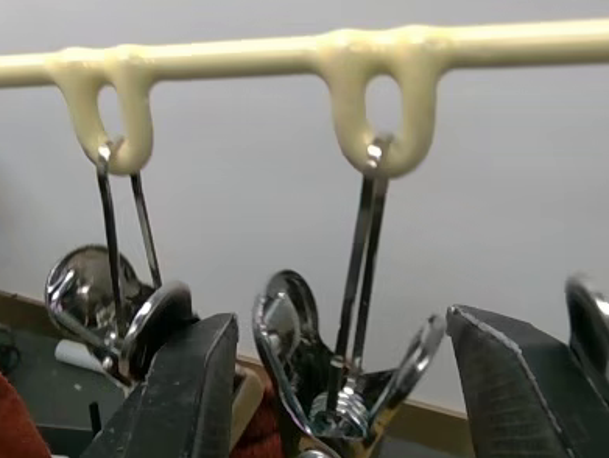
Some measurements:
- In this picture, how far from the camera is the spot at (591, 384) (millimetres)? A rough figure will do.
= 74
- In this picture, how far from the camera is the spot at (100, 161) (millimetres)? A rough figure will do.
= 120
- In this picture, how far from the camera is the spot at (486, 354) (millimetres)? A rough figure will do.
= 88
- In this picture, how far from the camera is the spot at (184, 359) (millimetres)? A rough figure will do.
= 79
